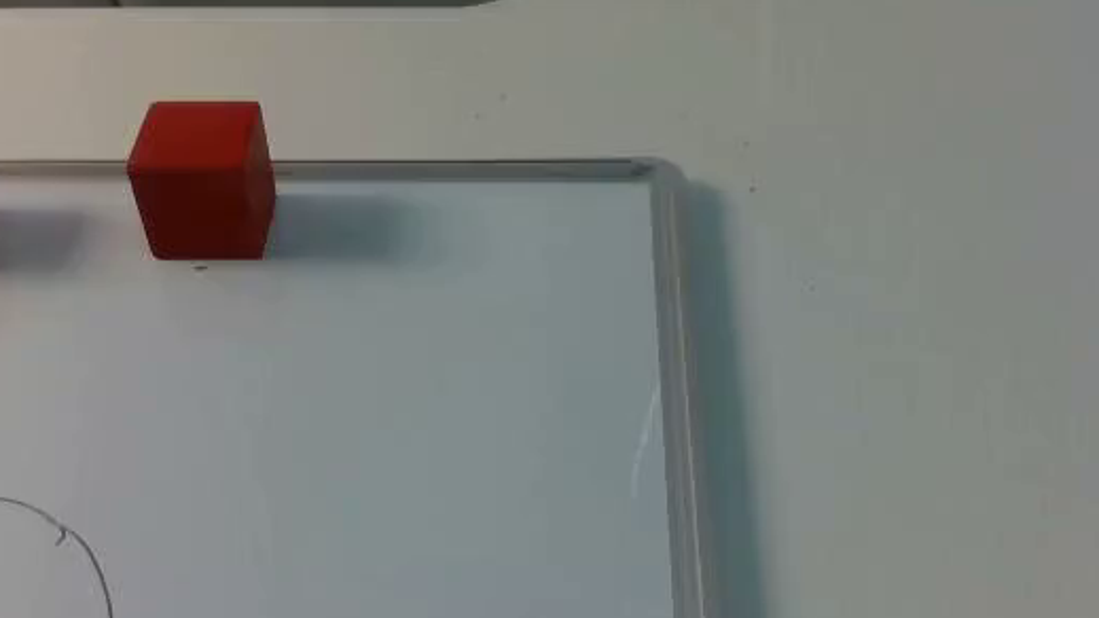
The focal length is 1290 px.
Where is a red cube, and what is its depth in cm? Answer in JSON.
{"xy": [202, 176], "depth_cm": 54.7}
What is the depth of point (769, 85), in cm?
67.0
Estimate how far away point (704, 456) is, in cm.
49.9
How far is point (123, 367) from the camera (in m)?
0.54
